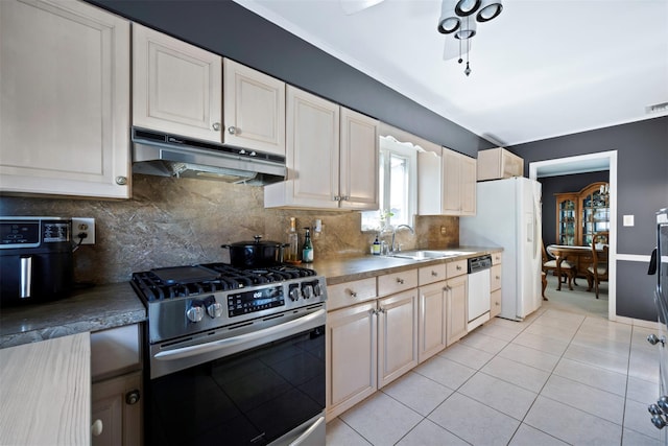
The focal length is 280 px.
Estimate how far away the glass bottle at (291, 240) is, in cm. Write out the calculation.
Edge pixels: (291, 217), (292, 263)
Real size ≈ 35.1 cm
Size in the image = √((292 - 291)² + (263 - 217)²) = 46 px
Distance = focal length · real size / size in the image = 280 · 35.1 / 46 = 213.7 cm
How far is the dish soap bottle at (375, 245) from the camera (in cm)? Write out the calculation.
Edge pixels: (377, 233), (377, 255)
Real size ≈ 21.5 cm
Size in the image = 255 - 233 = 22 px
Distance = focal length · real size / size in the image = 280 · 21.5 / 22 = 273.6 cm
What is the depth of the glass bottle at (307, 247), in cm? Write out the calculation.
Edge pixels: (307, 227), (307, 263)
Real size ≈ 27.6 cm
Size in the image = 263 - 227 = 36 px
Distance = focal length · real size / size in the image = 280 · 27.6 / 36 = 214.7 cm
